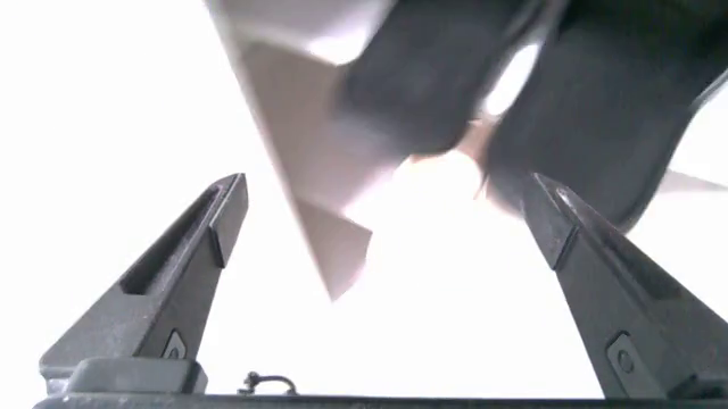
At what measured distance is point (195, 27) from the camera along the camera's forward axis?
0.231 metres
